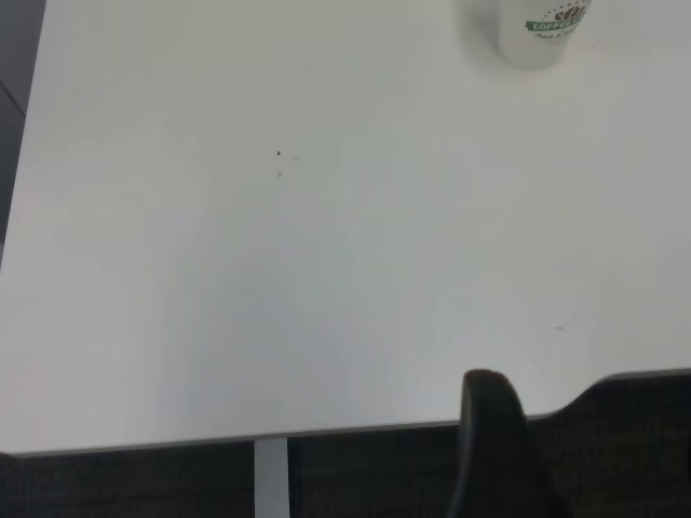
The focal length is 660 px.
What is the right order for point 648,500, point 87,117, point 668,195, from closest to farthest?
point 668,195, point 87,117, point 648,500

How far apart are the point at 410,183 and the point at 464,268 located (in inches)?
3.41

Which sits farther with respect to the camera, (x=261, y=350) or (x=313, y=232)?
(x=313, y=232)

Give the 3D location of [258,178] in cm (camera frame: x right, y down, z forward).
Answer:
(-7.9, -7.4, 55.3)

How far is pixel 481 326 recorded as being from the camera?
0.49 m

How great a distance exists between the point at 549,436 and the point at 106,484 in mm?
876

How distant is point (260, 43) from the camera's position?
2.012ft

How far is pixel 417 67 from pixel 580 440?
94.8 centimetres

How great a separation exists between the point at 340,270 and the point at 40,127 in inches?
11.59

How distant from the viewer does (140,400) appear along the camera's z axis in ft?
1.56

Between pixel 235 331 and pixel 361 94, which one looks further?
pixel 361 94

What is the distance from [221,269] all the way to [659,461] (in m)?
1.09

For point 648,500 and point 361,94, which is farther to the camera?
point 648,500

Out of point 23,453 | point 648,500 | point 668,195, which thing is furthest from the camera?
point 648,500

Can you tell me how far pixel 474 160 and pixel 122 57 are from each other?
33.2 centimetres

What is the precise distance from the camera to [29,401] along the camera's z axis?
0.48 meters

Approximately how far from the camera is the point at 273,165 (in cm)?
55.8

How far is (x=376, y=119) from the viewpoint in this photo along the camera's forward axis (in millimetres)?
576

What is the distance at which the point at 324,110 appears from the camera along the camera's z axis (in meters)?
0.58

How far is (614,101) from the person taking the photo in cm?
58.0

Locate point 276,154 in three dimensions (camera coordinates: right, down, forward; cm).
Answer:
(-6.5, -9.6, 56.2)

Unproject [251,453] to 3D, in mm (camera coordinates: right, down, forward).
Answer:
(-205, 377, 1336)

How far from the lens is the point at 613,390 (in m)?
1.34
